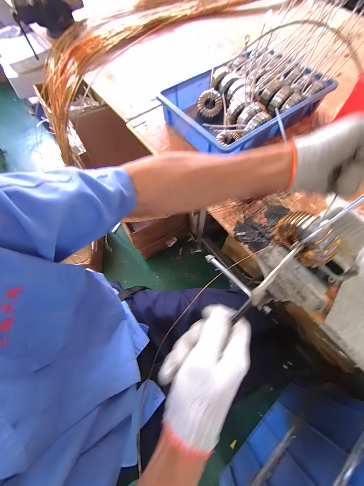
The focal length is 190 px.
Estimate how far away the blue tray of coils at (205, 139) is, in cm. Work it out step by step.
Edges: (156, 96), (316, 108)
Real size ≈ 46.0 cm
Size in pixels = √((316 - 156)² + (108 - 96)²) = 160 px
Depth = focal length × real size / size in pixels = 190 × 46.0 / 160 = 54.6 cm
